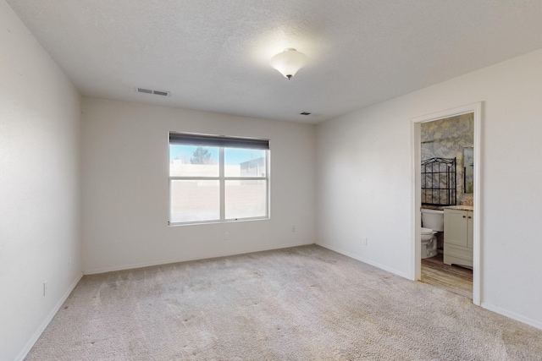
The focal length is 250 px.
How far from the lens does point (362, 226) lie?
4219mm

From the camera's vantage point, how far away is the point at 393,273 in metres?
3.64

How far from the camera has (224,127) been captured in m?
4.52

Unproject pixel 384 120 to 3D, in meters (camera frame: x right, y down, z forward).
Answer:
(1.71, -0.90, 3.83)

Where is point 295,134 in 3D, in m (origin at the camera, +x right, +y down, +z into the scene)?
(0.51, -0.95, 5.20)

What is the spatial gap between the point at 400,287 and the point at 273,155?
3.00 m

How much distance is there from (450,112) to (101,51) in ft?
12.4

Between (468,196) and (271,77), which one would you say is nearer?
(271,77)

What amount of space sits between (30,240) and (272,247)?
141 inches

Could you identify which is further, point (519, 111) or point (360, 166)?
point (360, 166)

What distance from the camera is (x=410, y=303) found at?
2.75 metres

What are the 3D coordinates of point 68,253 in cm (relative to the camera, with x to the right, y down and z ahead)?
(-240, 86, 302)

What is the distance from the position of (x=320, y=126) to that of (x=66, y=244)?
451 cm

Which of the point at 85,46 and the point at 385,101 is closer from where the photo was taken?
the point at 85,46

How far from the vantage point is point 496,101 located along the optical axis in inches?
103

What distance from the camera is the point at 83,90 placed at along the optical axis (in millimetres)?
3383

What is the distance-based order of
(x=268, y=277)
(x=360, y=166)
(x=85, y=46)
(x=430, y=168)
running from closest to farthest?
(x=85, y=46) < (x=268, y=277) < (x=360, y=166) < (x=430, y=168)

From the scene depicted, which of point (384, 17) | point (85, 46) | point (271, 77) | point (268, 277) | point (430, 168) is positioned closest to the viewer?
point (384, 17)

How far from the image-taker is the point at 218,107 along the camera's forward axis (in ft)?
13.6

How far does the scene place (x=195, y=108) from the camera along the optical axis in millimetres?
4203

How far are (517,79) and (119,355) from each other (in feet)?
14.0

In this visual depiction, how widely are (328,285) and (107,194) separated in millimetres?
3367

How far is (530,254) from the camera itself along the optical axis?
2.38 m
